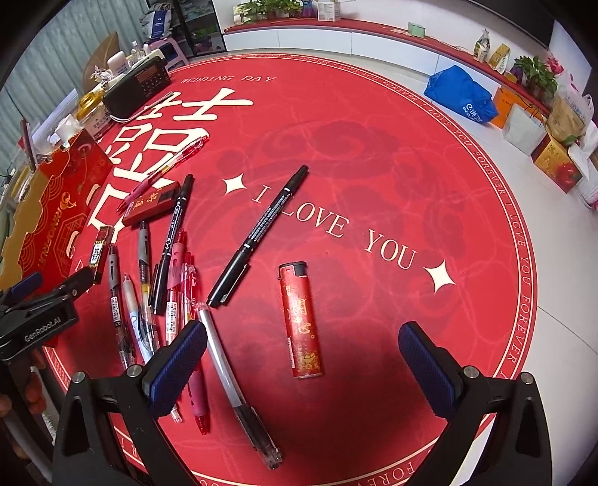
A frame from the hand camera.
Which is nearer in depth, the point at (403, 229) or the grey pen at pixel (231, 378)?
The grey pen at pixel (231, 378), it seems.

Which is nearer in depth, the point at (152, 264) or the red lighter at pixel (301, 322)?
The red lighter at pixel (301, 322), it seems.

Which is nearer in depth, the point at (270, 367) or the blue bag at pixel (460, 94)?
The point at (270, 367), it seems.

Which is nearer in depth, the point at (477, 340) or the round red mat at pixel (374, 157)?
The point at (477, 340), it seems.

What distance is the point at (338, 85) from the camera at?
Roughly 26.4 centimetres from the viewpoint.

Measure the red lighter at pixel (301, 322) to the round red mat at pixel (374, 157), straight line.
About 16.6 centimetres apart.

